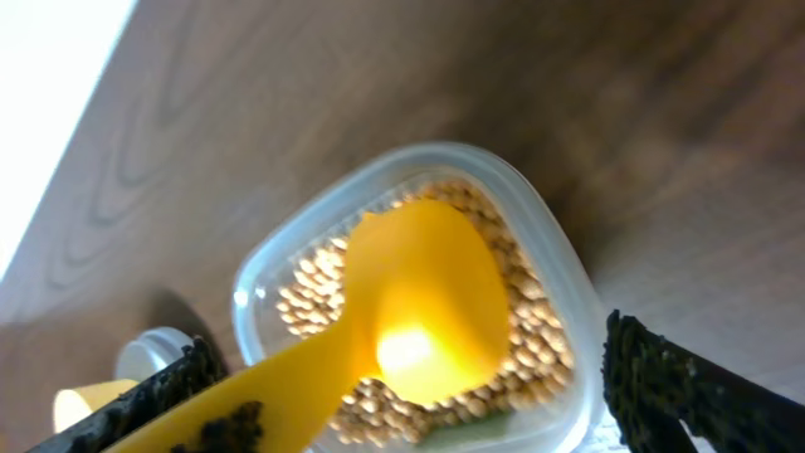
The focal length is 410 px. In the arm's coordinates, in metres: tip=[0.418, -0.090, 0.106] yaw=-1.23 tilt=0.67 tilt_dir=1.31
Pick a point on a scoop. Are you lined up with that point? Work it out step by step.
Scoop: pixel (418, 335)
Where the gripper would land if lowered straight down: (444, 343)
Error right in the image ≈ -0.007 m
Error up in the image ≈ 0.001 m
Image right, in the arm's axes = (cos(yaw), sin(yaw)) = (cos(-1.23), sin(-1.23)) = (0.334, -0.942)
Image up, in the arm's axes = (-sin(yaw), cos(yaw)) = (0.942, 0.334)
Move = error right · image right + error up · image up = -0.007 · (0.334, -0.942) + 0.001 · (0.942, 0.334) = (-0.001, 0.007) m
New position = tip + move = (0.418, -0.090) + (-0.001, 0.007) = (0.417, -0.083) m
Distance to move = √((-0.001)² + 0.007²) = 0.007 m
Lined up (within 0.02 m)? 0.007 < 0.02, so yes
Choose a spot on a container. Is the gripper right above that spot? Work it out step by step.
Container: pixel (549, 428)
Where the gripper would land if lowered straight down: (444, 343)
Error right in the image ≈ 0.023 m
Error up in the image ≈ -0.033 m
Image right, in the arm's axes = (cos(yaw), sin(yaw)) = (cos(-1.23), sin(-1.23)) = (0.334, -0.942)
Image up, in the arm's axes = (-sin(yaw), cos(yaw)) = (0.942, 0.334)
Move = error right · image right + error up · image up = 0.023 · (0.334, -0.942) + (-0.033) · (0.942, 0.334) = (-0.023, -0.033) m
New position = tip + move = (0.418, -0.090) + (-0.023, -0.033) = (0.395, -0.123) m
Distance to move = √((-0.023)² + (-0.033)²) = 0.040 m
Lined up (within 0.02 m)? 0.040 ≥ 0.02, so no
